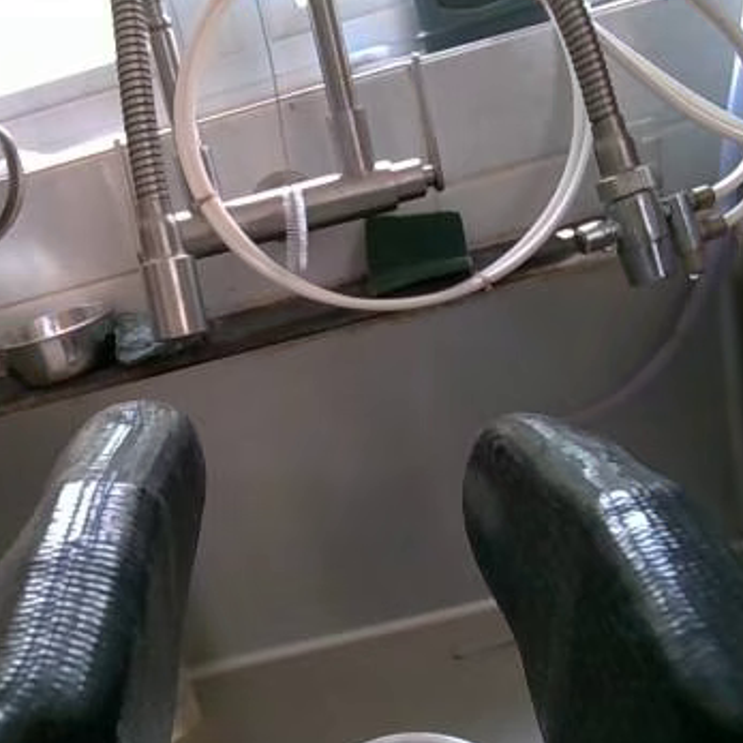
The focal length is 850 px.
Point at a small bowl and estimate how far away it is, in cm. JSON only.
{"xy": [56, 345], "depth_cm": 51.3}
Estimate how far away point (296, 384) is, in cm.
51.5
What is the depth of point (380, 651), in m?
0.55
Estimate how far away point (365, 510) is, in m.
0.54
